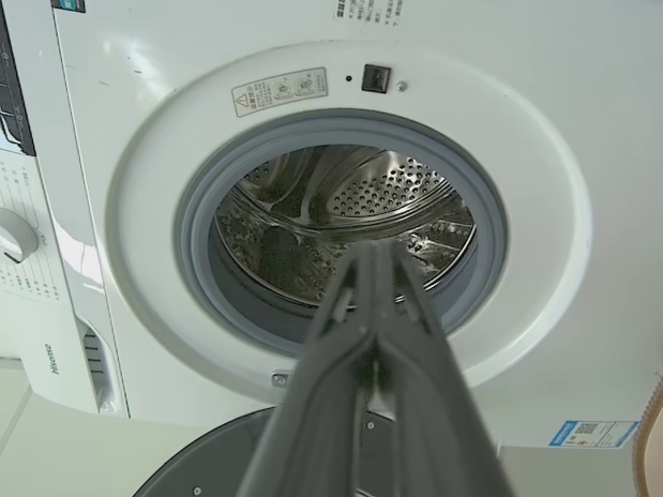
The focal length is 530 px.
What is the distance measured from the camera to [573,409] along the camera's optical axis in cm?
69.5

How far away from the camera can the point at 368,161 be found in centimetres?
89.2

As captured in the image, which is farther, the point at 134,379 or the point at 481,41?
the point at 134,379

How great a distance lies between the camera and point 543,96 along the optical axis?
0.413m

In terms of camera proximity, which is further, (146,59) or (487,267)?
(487,267)

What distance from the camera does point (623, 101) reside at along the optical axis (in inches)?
16.31

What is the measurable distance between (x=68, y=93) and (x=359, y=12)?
0.802 ft

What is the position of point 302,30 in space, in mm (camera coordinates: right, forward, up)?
(-22, 388, 162)

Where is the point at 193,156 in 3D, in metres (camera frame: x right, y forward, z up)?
(-0.125, 0.483, 0.083)

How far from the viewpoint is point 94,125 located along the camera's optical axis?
0.451m

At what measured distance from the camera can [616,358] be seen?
62.4 cm

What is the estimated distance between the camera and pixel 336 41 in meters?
0.408

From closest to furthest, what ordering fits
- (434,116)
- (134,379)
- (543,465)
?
(434,116), (134,379), (543,465)

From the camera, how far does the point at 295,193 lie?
95.5cm

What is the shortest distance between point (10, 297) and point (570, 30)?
2.005 ft

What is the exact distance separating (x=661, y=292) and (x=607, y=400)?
0.652 ft

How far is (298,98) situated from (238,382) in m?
0.393

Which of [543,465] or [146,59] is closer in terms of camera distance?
[146,59]

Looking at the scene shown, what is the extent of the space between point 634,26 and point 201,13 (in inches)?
12.75

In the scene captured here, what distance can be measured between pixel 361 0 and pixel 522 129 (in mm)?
182

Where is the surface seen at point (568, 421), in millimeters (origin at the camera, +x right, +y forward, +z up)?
(326, 715, -239)

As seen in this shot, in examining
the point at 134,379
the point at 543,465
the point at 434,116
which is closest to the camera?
the point at 434,116

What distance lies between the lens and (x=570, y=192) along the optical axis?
491 mm
